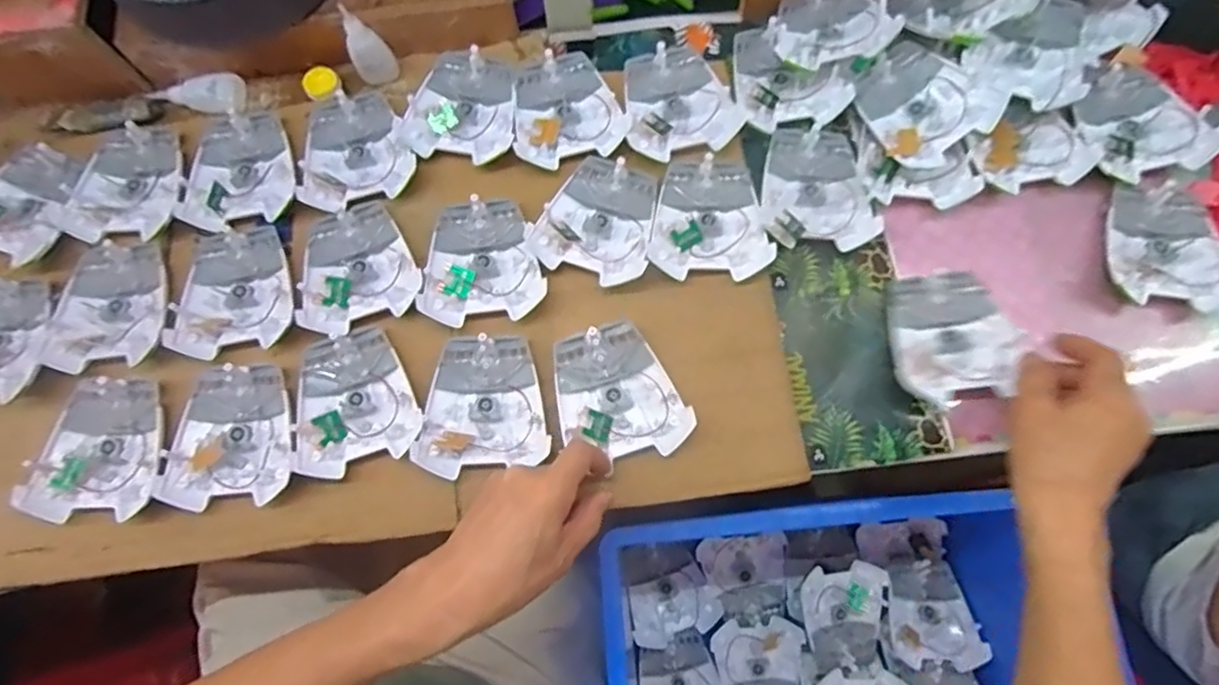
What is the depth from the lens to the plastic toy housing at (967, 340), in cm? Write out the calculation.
Opposite edges: (888, 340), (1031, 340)
Actual size across the line of sight ~ 11.3 cm
Size in the image = 1031 - 888 = 143 px
Focal length ~ 630 px
Distance from the camera = focal length * actual size / size in the image = 630 * 11.3 / 143 = 49.8 cm
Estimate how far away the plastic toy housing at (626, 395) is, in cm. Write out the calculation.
Opposite edges: (557, 408), (693, 408)
Actual size across the line of sight ~ 10.6 cm
Size in the image = 693 - 557 = 136 px
Distance from the camera = focal length * actual size / size in the image = 630 * 10.6 / 136 = 49.1 cm
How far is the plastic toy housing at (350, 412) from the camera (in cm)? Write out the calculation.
Opposite edges: (340, 336), (340, 479)
Actual size across the line of sight ~ 11.3 cm
Size in the image = 479 - 336 = 143 px
Distance from the camera = focal length * actual size / size in the image = 630 * 11.3 / 143 = 49.8 cm
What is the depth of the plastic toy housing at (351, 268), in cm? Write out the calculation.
Opposite edges: (347, 210), (346, 334)
Actual size across the line of sight ~ 10.3 cm
Size in the image = sqrt((347 - 346)**2 + (334 - 210)**2) = 124 px
Distance from the camera = focal length * actual size / size in the image = 630 * 10.3 / 124 = 52.3 cm
